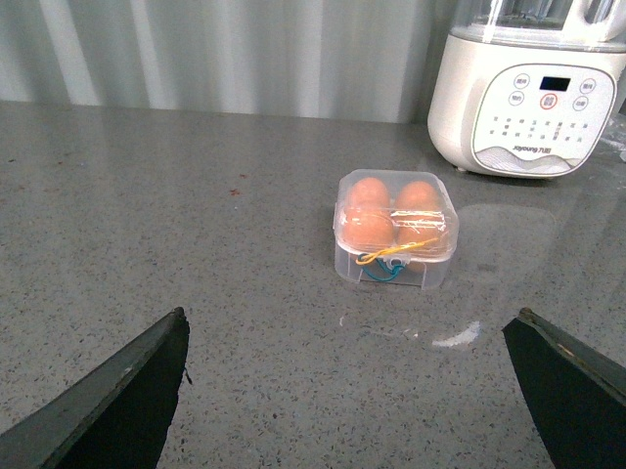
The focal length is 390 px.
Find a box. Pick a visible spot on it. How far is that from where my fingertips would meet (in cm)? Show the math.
Where the fingertips would meet: pixel (346, 322), depth ≈ 10.2 cm
Box: pixel (396, 220), depth ≈ 31.7 cm
Ahead = object depth - fingertip depth = 31.7 - 10.2 = 21.5 cm
Right of the fingertips ≈ 5.9 cm
Down from the fingertips ≈ -3.8 cm
Straight-line distance = √(ahead² + right² + down²) = √(21.5² + 5.9² + (-3.8)²) = 22.6 cm
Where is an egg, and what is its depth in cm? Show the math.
Location: (370, 192)
Edges: (348, 192), (387, 192)
Size in pixels = 387 - 348 = 39 px
Actual size ≈ 3.6 cm
Distance from the camera = focal length × actual size / size in pixels = 390 × 3.6 / 39 = 36.0 cm
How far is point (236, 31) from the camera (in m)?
0.676
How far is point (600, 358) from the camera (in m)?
0.079
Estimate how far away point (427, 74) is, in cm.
70.2
